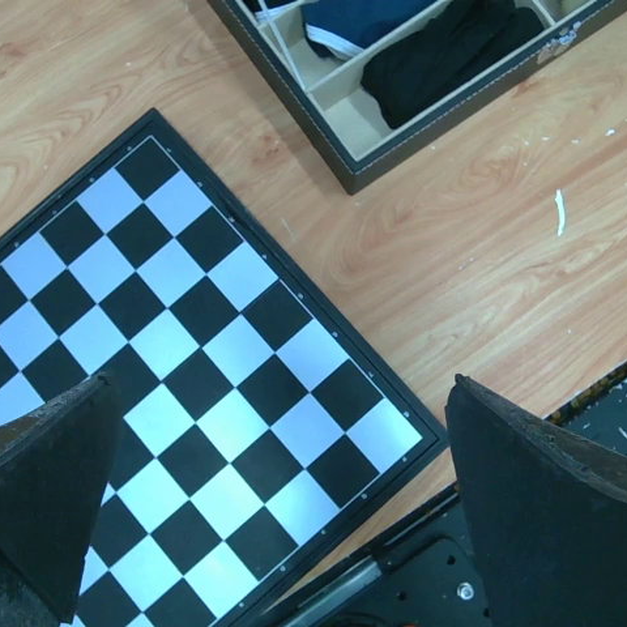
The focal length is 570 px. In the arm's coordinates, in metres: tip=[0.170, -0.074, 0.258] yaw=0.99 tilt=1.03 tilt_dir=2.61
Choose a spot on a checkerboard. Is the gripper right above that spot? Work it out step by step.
Checkerboard: pixel (157, 354)
Where the gripper would land: (313, 393)
Offset right in the image: about -0.107 m
Offset up in the image: about 0.025 m
Image right, in the arm's axes = (cos(yaw), sin(yaw)) = (cos(0.99), sin(0.99)) = (0.549, 0.836)
Image up, in the arm's axes = (-sin(yaw), cos(yaw)) = (-0.836, 0.549)
Move = offset right * image right + offset up * image up = -0.107 * (0.549, 0.836) + 0.025 * (-0.836, 0.549) = (-0.080, -0.076) m
New position = tip + move = (0.170, -0.074) + (-0.080, -0.076) = (0.090, -0.150) m
Distance to move = sqrt((-0.080)^2 + (-0.076)^2) = 0.110 m
Lined up (within 0.02 m)? 0.110 >= 0.02, so no
